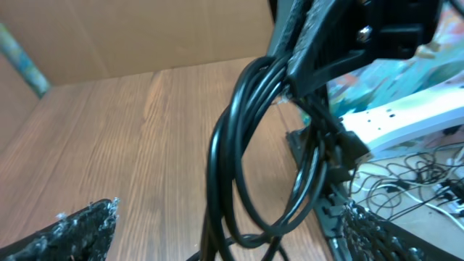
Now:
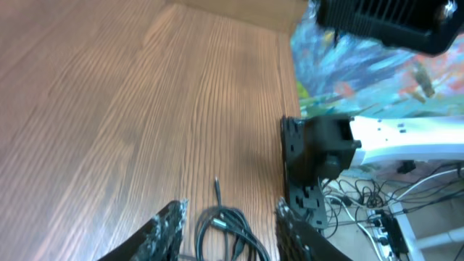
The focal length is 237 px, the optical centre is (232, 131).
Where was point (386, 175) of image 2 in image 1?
[435, 142]
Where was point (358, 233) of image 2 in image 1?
[432, 214]
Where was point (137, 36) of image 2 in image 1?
[138, 113]
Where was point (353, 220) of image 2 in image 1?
[420, 201]
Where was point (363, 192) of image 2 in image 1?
[418, 168]
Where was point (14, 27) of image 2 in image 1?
[43, 146]
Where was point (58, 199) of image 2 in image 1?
out of view
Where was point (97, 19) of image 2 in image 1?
[102, 111]
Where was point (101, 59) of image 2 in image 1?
[114, 144]
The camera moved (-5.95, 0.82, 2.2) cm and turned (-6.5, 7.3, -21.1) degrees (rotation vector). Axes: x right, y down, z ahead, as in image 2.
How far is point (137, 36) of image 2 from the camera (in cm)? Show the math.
Match in image 1: (138, 113)
Lens distortion: small
Corrected for the turn = (138, 113) rotated by (6.5, -7.3, 21.1) degrees = (118, 43)
Disparity in x = 118 − 137 = -19 px
Pixels from centre = 118 − 232 = -114 px
Depth = (focal length × move right − pixels from centre × move ahead) / disparity = (237 × (-5.95) − (-114) × 2.2) / (-19) = (-1410.15 − (-250.8)) / (-19) = -1159.35 / (-19) = 61.0 cm
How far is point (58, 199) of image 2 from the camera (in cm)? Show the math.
Match in image 1: out of view, so can't triangulate
Depth ≈ 35.6 cm
